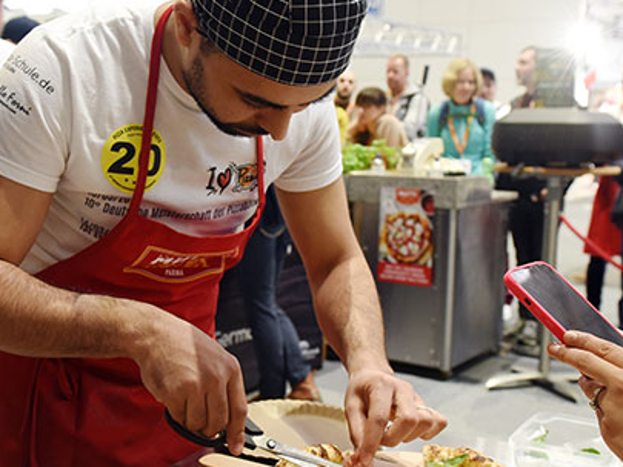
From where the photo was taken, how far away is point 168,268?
1429mm

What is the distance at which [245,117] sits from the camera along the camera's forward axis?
1308 mm

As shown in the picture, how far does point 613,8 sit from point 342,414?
75.4 feet

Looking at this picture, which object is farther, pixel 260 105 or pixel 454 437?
pixel 454 437

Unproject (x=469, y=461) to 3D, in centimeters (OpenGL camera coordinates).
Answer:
(27, -38, -136)

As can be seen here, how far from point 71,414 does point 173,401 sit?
315 mm

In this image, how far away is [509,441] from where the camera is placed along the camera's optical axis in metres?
1.60

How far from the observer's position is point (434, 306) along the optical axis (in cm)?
450

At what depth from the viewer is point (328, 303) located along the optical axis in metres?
1.63

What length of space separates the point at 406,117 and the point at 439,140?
2.05 meters

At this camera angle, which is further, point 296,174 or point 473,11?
point 473,11

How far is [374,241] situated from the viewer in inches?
190

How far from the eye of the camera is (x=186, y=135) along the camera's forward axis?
1.40m

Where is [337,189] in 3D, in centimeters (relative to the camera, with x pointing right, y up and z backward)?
(5, 9, -168)

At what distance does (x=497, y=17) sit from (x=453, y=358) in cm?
901

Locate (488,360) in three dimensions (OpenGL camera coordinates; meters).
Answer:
(1.07, -0.77, -4.88)

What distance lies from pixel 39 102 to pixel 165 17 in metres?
0.26

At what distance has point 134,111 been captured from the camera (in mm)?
1362

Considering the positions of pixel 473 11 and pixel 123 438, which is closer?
pixel 123 438

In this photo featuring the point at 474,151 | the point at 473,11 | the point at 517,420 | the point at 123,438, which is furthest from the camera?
the point at 473,11

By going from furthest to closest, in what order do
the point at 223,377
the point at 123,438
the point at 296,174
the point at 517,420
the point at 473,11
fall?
the point at 473,11
the point at 517,420
the point at 296,174
the point at 123,438
the point at 223,377

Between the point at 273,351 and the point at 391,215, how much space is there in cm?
111

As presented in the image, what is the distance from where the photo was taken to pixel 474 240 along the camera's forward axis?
15.0ft
